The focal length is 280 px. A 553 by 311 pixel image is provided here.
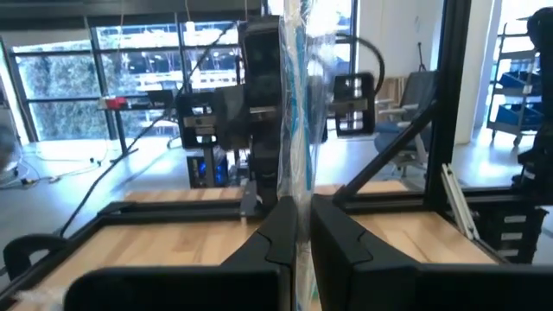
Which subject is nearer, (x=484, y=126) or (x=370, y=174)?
(x=370, y=174)

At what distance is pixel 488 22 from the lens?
10.721ft

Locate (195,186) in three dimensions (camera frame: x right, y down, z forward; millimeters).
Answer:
(-702, 238, 2380)

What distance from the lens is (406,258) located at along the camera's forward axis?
0.061m

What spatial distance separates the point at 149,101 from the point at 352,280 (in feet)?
14.847

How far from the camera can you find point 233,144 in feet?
0.851

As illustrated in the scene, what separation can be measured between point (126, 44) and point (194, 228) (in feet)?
14.644

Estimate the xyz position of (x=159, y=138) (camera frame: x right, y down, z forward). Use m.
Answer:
(-1.870, -0.307, 4.391)

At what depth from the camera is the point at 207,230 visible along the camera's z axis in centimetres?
57.0

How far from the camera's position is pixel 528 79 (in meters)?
3.259

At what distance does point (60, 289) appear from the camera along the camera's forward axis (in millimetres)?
418

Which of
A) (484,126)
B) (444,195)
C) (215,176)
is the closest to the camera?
(444,195)

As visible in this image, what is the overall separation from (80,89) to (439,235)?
5.136m

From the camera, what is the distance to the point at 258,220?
1.951 ft

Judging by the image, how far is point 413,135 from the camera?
1.833ft

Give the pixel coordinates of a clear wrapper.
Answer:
(294, 103)

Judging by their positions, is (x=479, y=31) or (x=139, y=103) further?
(x=139, y=103)

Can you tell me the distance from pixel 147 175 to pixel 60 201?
870 mm
